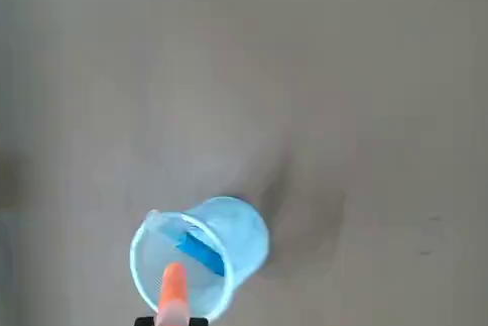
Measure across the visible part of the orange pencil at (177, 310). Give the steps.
Physical size ≈ 1.3 cm
Edge pixels: (159, 307), (188, 312)
Size in pixels = √((188 − 159)² + (312 − 307)²) = 29 px
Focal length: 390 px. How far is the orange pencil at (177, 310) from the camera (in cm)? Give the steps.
Distance = focal length × physical size ÷ size in pixels = 390 × 1.3 ÷ 29 = 17.5 cm
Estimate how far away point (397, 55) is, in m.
0.29
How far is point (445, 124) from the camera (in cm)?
28.7
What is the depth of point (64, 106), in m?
0.45
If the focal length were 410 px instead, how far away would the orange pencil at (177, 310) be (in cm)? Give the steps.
Distance = focal length × physical size ÷ size in pixels = 410 × 1.3 ÷ 29 = 18.4 cm
